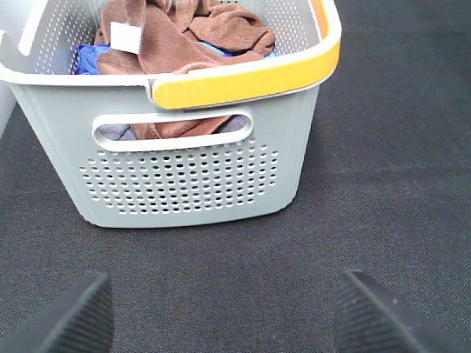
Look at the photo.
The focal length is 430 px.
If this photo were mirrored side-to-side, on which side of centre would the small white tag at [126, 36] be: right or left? right
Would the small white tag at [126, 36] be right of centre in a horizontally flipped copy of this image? yes
